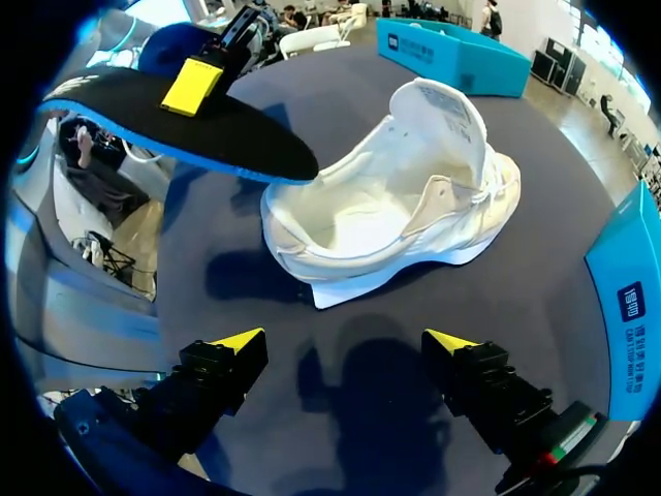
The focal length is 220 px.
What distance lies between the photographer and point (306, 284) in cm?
22.2

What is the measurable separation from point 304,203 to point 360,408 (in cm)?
19.0

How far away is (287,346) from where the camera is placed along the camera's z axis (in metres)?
0.20

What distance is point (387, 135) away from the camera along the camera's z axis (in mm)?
149

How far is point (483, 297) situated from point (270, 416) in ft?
0.85

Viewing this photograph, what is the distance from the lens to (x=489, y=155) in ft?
0.50

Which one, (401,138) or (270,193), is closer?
(270,193)

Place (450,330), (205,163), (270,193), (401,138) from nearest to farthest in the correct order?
(205,163) < (270,193) < (401,138) < (450,330)

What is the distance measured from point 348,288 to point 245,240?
14.8 centimetres

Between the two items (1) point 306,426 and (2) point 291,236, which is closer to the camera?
(2) point 291,236

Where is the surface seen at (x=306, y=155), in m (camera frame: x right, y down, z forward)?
(-0.023, -0.058, 0.117)

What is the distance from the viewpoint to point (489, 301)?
19.0 centimetres

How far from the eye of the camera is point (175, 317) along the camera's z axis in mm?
226

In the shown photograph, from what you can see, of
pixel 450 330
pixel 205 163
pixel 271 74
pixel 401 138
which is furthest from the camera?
pixel 271 74

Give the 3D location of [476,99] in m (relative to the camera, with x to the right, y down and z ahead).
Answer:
(0.297, -0.348, 0.328)

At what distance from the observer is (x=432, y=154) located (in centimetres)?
15.8

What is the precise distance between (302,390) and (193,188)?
37.2cm

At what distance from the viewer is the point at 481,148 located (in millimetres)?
91

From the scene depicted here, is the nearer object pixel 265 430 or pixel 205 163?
pixel 205 163

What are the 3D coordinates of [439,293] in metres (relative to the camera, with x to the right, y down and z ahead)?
(0.095, 0.040, 0.201)

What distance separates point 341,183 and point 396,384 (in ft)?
0.62

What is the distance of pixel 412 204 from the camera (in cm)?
20.9

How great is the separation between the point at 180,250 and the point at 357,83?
1.618ft
